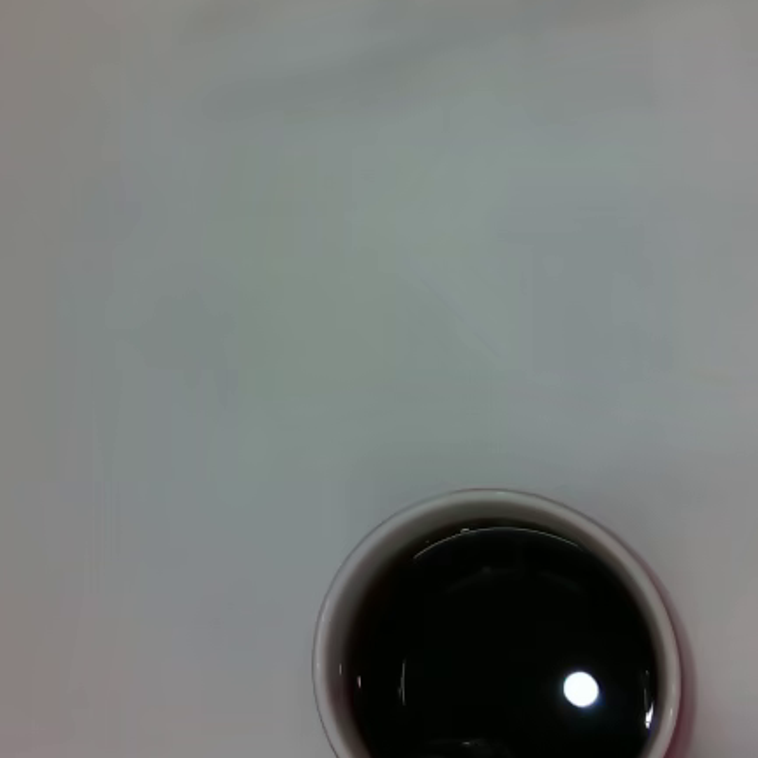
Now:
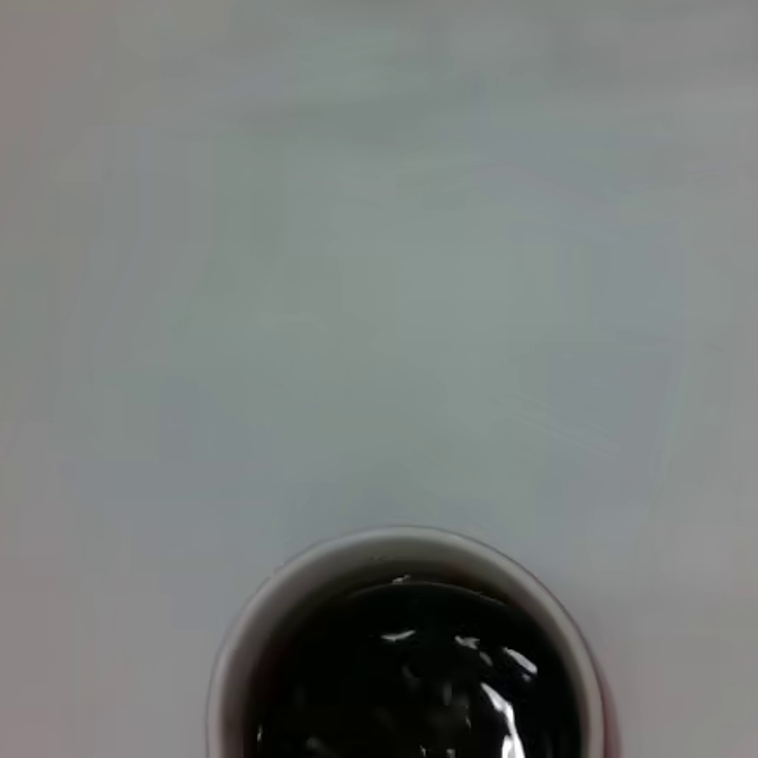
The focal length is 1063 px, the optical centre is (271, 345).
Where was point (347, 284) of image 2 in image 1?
[365, 244]
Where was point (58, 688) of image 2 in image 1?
[159, 666]
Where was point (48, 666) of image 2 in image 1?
[146, 647]
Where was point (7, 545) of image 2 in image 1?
[87, 541]
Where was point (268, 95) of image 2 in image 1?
[258, 64]
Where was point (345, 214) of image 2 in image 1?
[353, 174]
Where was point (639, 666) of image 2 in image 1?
[696, 570]
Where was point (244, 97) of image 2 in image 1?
[234, 69]
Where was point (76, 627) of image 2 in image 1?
[165, 608]
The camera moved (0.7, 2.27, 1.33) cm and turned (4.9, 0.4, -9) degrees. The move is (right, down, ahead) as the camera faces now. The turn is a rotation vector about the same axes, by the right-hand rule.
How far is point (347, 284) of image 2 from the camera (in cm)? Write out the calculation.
Match in image 1: (365, 244)
Lens distortion: small
With the camera's turn undone = (365, 244) rotated by (-4.9, -0.4, 9) degrees = (365, 350)
Shift in y = 350 - 284 = 66 px
Pixels from centre = 350 - 345 = 5 px
Depth = (focal length · move down - pixels from centre · move ahead) / shift = (1063 · 2.27 - 5 · 1.33) / 66 = (2413.01 - 6.65) / 66 = 2406.36 / 66 = 36.5 cm
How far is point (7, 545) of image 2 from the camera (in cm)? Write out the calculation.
Match in image 1: (87, 541)
Lens distortion: small
With the camera's turn undone = (87, 541) rotated by (-4.9, -0.4, 9) degrees = (40, 604)
Shift in y = 604 - 545 = 59 px
Pixels from centre = 604 - 345 = 259 px
Depth = (focal length · move down - pixels from centre · move ahead) / shift = (1063 · 2.27 - 259 · 1.33) / 59 = (2413.01 - 344.47) / 59 = 2068.54 / 59 = 35.1 cm
